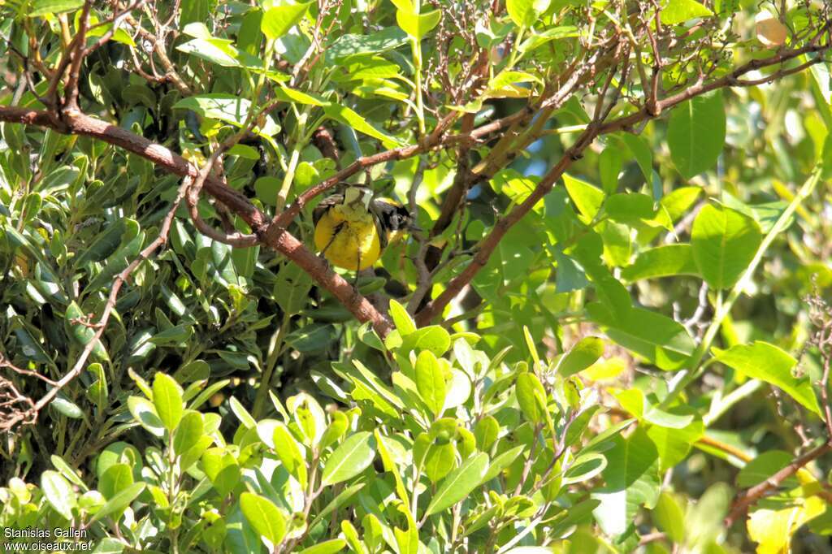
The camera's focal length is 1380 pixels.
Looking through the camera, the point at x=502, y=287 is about 96.8 cm away.
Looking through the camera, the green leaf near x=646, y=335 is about 95.1 cm away.
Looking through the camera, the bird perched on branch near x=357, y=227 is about 104.1 cm away.
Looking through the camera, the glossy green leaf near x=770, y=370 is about 91.8 cm away.
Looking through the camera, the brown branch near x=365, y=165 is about 83.7 cm away.
